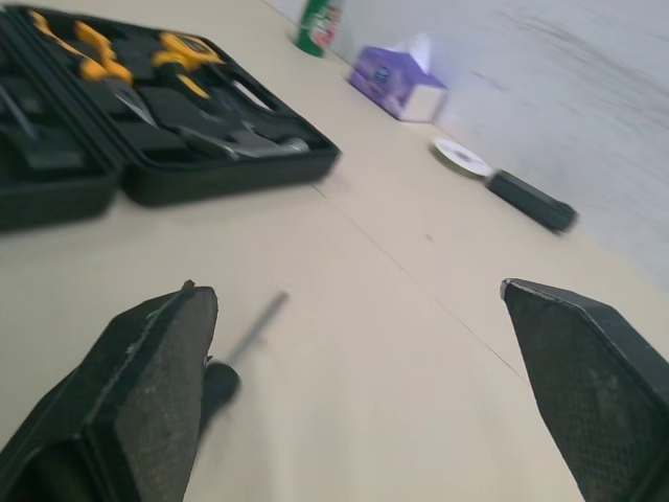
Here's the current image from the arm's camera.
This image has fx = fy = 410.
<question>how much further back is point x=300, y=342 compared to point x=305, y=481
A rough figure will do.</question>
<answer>About 2 inches.</answer>
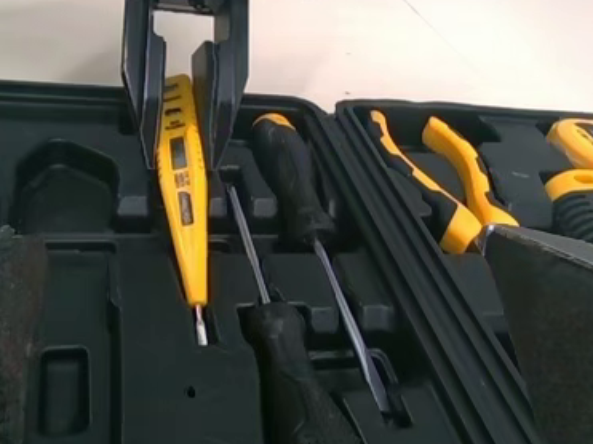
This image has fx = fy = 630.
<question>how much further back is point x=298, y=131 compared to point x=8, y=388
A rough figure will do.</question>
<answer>About 9 inches.</answer>
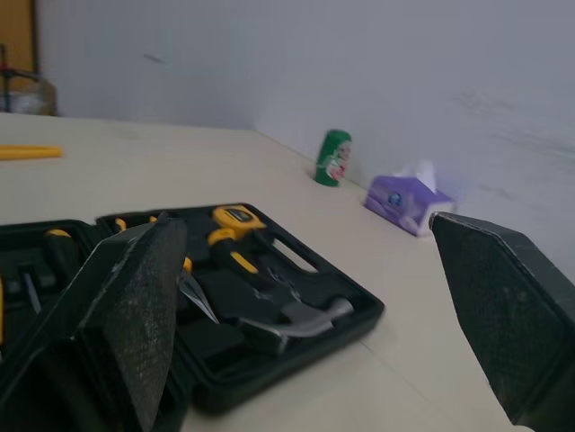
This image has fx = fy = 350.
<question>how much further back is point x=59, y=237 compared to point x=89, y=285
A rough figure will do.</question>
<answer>About 9 inches.</answer>
